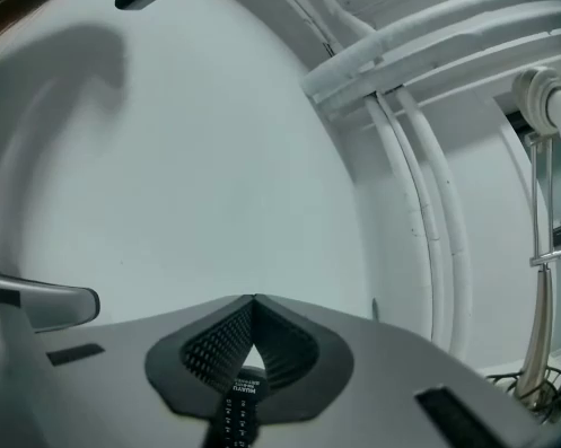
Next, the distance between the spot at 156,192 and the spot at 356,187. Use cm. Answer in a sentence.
The vector from the spot at 156,192 to the spot at 356,187 has a length of 117.6 centimeters.
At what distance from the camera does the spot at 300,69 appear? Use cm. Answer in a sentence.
Seen from the camera, the spot at 300,69 lies at a depth of 98.2 centimeters.
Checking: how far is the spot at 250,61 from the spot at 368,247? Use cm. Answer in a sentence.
The distance separating the spot at 250,61 and the spot at 368,247 is roughly 116.0 centimeters.
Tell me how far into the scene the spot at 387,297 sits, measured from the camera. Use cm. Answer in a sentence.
Judging by eye, the spot at 387,297 is 94.1 centimeters from the camera.
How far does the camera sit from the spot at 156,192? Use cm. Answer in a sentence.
The spot at 156,192 appears at a camera distance of 20.7 centimeters.
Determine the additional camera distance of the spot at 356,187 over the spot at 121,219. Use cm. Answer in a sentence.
The camera's distance to the spot at 356,187 is greater than its distance to the spot at 121,219 by 96.5 centimeters.
